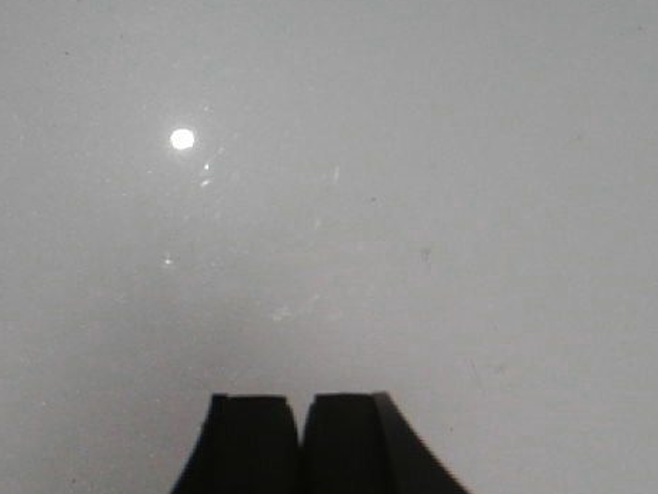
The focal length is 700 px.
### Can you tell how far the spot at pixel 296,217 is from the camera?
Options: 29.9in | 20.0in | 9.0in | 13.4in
13.4in

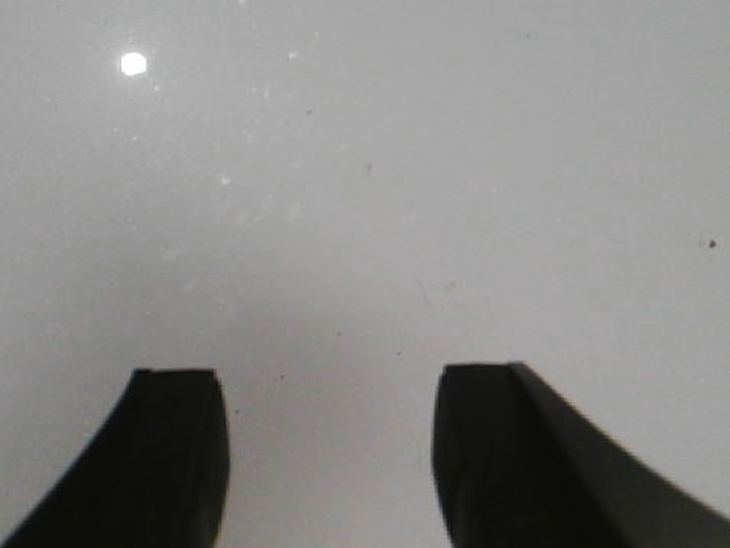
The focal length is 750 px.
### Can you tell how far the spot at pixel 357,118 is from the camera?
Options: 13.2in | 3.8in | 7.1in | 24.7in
13.2in

